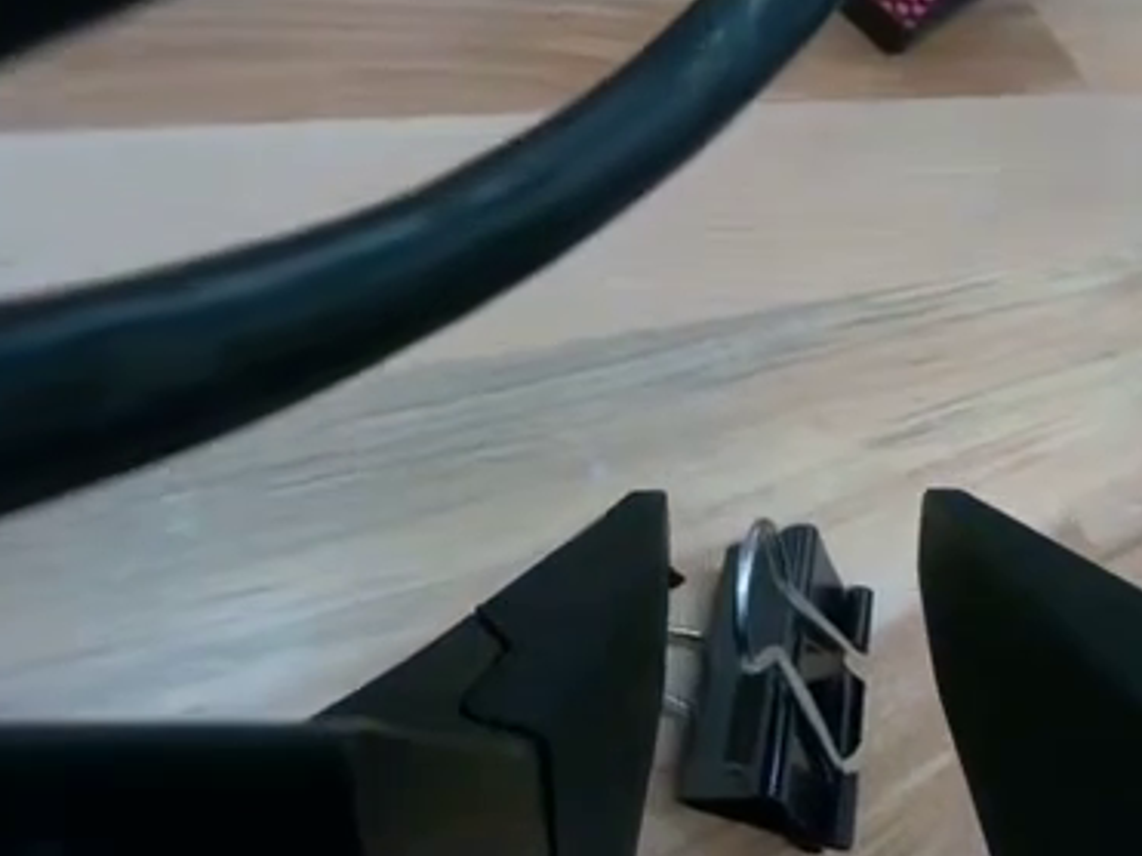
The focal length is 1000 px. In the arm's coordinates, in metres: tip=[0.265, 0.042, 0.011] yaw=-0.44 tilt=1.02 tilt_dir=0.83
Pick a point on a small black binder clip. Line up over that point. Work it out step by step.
Small black binder clip: at (768, 682)
Where the gripper would land: (760, 574)
Offset right in the image: about 0.000 m
Offset up in the image: about -0.013 m
Image right, in the arm's axes = (cos(yaw), sin(yaw)) = (cos(-0.44), sin(-0.44)) = (0.905, -0.426)
Image up, in the arm's axes = (-sin(yaw), cos(yaw)) = (0.426, 0.905)
Move = offset right * image right + offset up * image up = 0.000 * (0.905, -0.426) + (-0.013) * (0.426, 0.905) = (-0.006, -0.012) m
New position = tip + move = (0.265, 0.042) + (-0.006, -0.012) = (0.259, 0.030) m
Distance to move = sqrt((-0.006)^2 + (-0.012)^2) = 0.013 m
Already lined up (within 0.02 m)? 0.013 < 0.02, so yes
